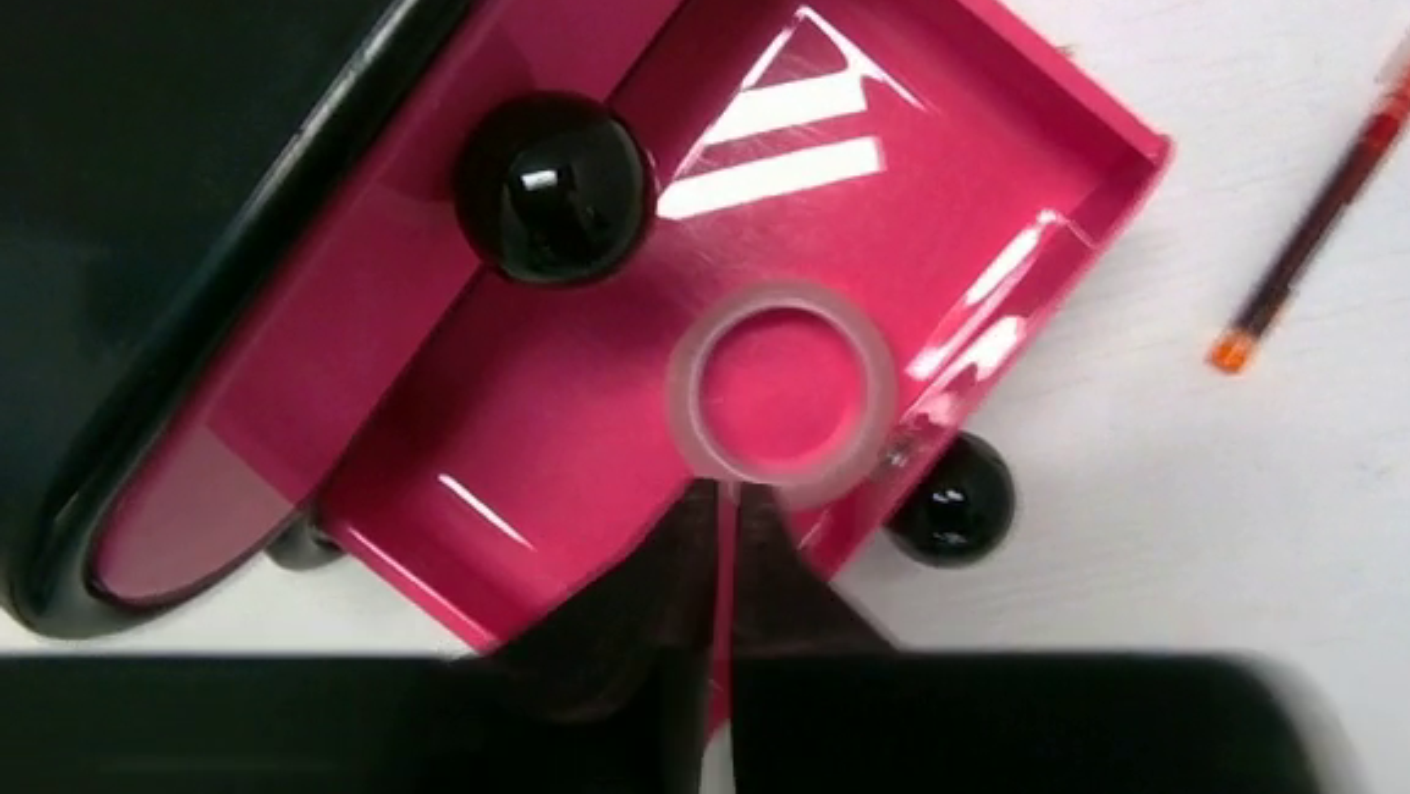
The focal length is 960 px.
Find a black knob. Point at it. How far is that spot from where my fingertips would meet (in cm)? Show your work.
Where the fingertips would meet: pixel (729, 503), depth ≈ 14.9 cm
Black knob: pixel (551, 167), depth ≈ 14.0 cm
Forward = object depth - fingertip depth = 14.0 - 14.9 = -0.9 cm
Right of the fingertips ≈ -2.6 cm
Down from the fingertips ≈ -5.0 cm
Total distance = √(forward² + right² + down²) = √((-0.9)² + (-2.6)² + (-5.0)²) = 5.7 cm
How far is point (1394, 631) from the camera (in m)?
0.280
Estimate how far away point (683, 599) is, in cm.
9.5
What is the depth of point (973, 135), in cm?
21.7
